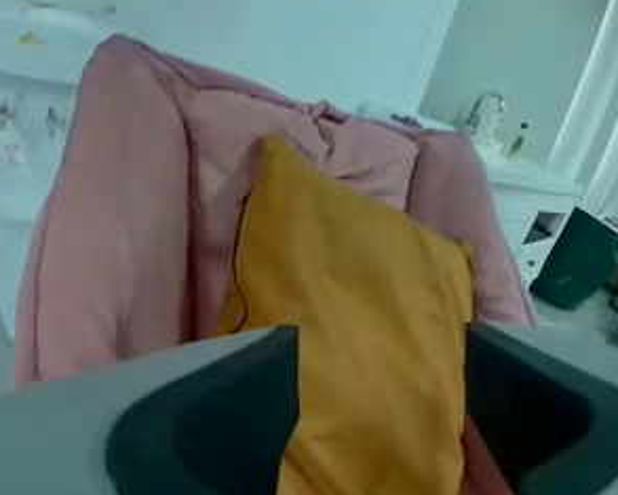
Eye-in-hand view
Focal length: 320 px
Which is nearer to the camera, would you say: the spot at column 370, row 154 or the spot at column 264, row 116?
spot at column 264, row 116
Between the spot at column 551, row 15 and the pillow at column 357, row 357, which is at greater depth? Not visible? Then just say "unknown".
spot at column 551, row 15
